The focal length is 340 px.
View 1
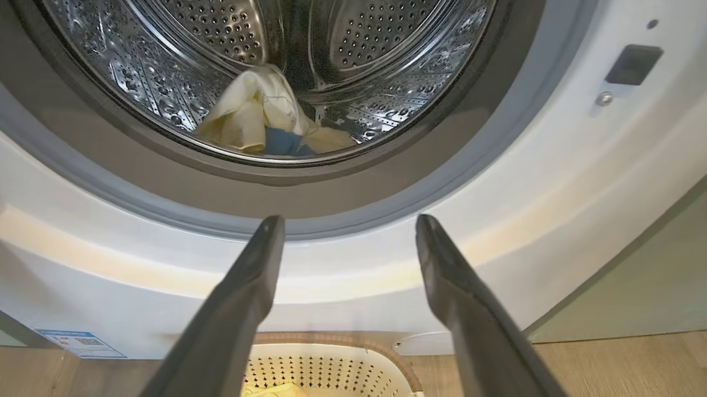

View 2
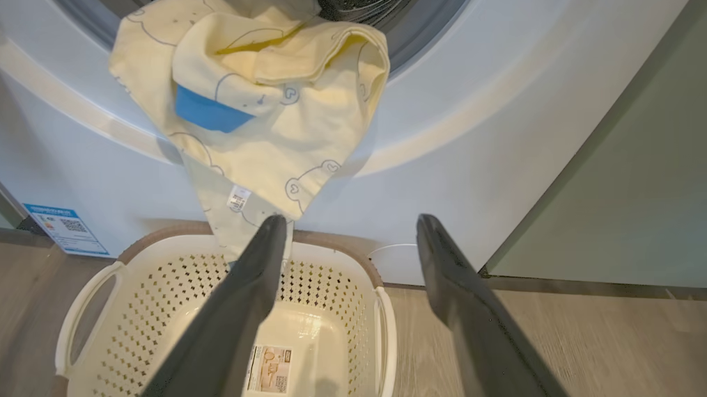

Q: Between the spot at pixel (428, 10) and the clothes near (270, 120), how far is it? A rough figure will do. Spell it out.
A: Fifteen centimetres
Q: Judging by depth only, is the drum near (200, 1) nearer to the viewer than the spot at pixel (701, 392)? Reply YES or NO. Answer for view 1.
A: YES
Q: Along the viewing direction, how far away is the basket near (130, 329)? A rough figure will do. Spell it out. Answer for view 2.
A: Thirty-nine centimetres
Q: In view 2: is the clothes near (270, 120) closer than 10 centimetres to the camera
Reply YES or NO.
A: NO
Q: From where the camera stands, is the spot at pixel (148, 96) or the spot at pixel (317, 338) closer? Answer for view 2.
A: The spot at pixel (148, 96)
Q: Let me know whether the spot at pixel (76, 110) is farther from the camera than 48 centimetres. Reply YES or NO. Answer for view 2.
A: NO
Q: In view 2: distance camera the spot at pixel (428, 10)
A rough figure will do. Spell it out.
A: Twenty-three centimetres
